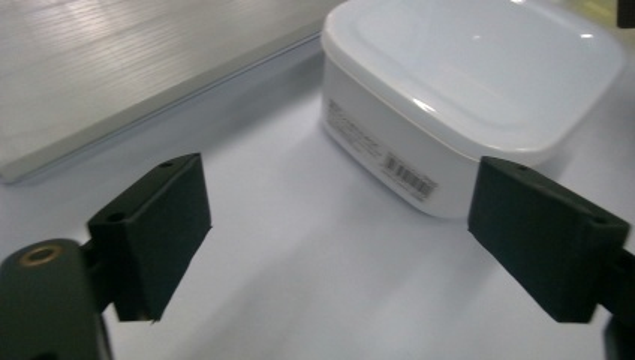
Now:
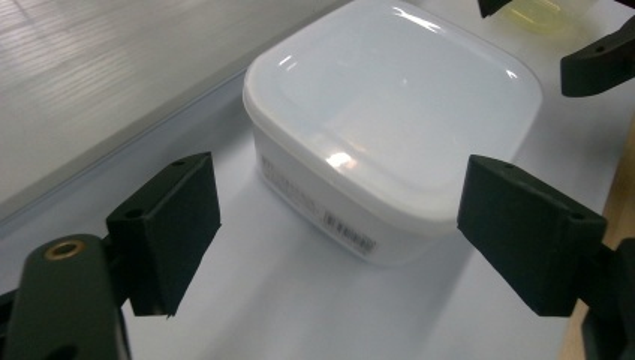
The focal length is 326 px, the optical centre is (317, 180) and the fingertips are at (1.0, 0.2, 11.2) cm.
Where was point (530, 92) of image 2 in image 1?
[609, 53]
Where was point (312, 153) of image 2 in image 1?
[385, 84]
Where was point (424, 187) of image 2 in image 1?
[495, 122]
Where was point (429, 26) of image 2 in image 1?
out of view
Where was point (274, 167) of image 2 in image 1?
[341, 109]
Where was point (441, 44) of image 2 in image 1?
[516, 9]
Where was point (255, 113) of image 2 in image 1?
[331, 48]
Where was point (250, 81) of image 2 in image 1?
[330, 21]
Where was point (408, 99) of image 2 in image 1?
[480, 54]
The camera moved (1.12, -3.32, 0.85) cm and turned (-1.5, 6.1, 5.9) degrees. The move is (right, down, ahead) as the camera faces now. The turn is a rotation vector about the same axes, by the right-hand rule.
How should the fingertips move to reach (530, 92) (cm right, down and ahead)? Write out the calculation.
Match in image 1: (609, 53)
Lens distortion: small
With the camera's turn undone = (609, 53) rotated by (1.5, -6.1, -5.9) degrees = (541, 28)
Parallax in y = 28 - 92 = -64 px
Pixels from centre = 28 - 180 = -152 px
Depth = (focal length × move down - pixels from centre × move ahead) / parallax = (326 × (-3.32) - (-152) × 0.85) / (-64) = (-1082.32 - (-129.2)) / (-64) = -953.12 / (-64) = 14.9 cm
Right of the camera = (x - centre x) × depth / focal length = (530 - 317) × 14.9 / 326 = 9.7 cm
Down from the camera = (y - centre y) × depth / focal length = (92 - 180) × 14.9 / 326 = -4.0 cm
Offset = (right, down, depth) - fingertips = (9.7, -4.0, 14.9) - (1.0, 0.2, 11.2) = (8.7, -4.2, 3.7) cm
Between the fingers? no
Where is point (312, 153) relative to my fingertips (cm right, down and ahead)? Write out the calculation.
Match in image 1: (385, 84)
Lens distortion: small
With the camera's turn undone = (385, 84) rotated by (1.5, -6.1, -5.9) degrees = (339, 71)
Parallax in y = 71 - 153 = -82 px
Pixels from centre = 71 - 180 = -109 px
Depth = (focal length × move down - pixels from centre × move ahead) / parallax = (326 × (-3.32) - (-109) × 0.85) / (-82) = (-1082.32 - (-92.65)) / (-82) = -989.67 / (-82) = 12.1 cm
Right of the camera = (x - centre x) × depth / focal length = (312 - 317) × 12.1 / 326 = -0.2 cm
Down from the camera = (y - centre y) × depth / focal length = (153 - 180) × 12.1 / 326 = -1.0 cm
Offset = (right, down, depth) - fingertips = (-0.2, -1.0, 12.1) - (1.0, 0.2, 11.2) = (-1.2, -1.2, 0.9) cm
Between the fingers? maybe
